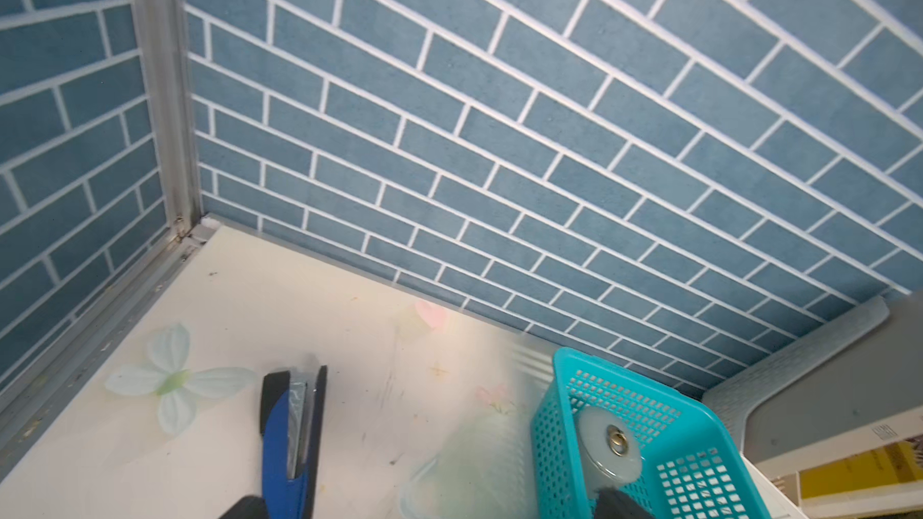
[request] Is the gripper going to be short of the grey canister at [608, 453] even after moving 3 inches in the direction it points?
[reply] Yes.
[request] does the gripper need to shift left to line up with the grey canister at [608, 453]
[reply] No.
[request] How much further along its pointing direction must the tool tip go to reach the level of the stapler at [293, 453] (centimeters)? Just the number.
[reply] 15.9
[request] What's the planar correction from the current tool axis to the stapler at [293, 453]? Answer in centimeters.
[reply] left by 12.5; down by 16.7
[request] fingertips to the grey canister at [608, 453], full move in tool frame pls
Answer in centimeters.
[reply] right by 18.5; down by 20.5; forward by 19.2
